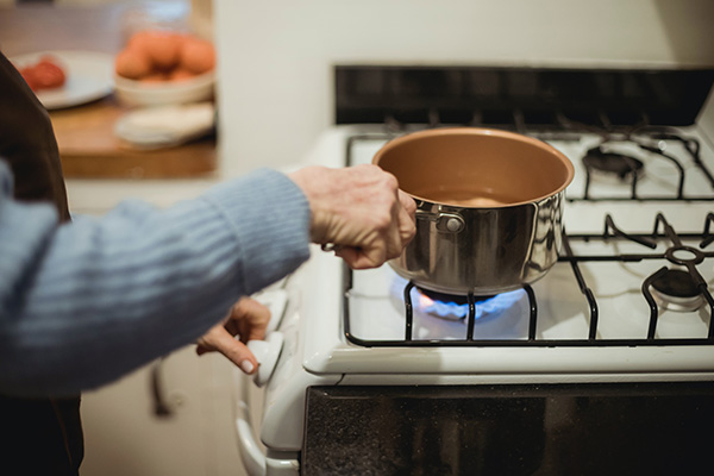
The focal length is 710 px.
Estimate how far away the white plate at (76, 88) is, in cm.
141.7
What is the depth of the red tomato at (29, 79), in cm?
130.6
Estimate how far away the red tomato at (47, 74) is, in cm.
131.5
